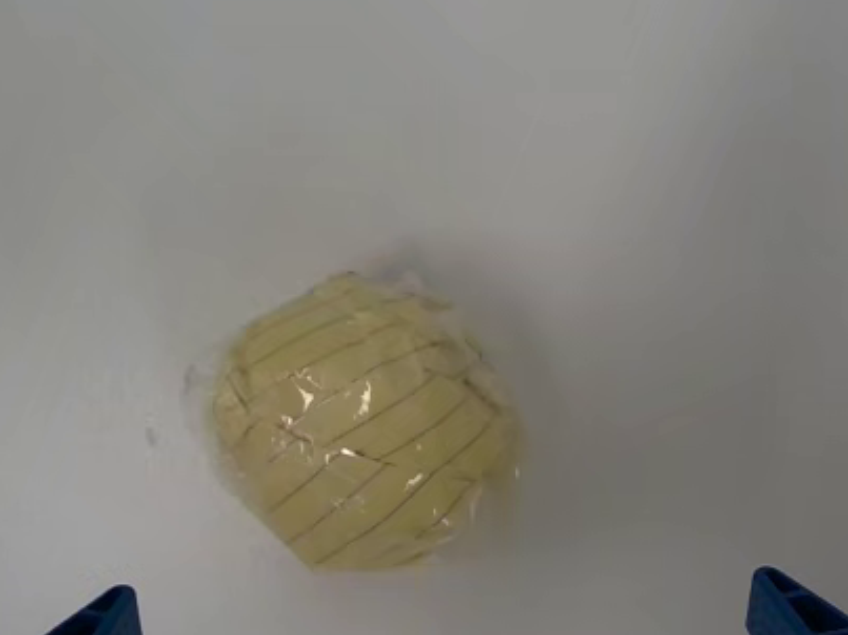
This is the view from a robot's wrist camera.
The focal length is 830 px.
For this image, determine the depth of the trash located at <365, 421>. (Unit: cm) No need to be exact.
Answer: ~17 centimetres
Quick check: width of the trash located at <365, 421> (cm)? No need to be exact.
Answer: ~6 centimetres
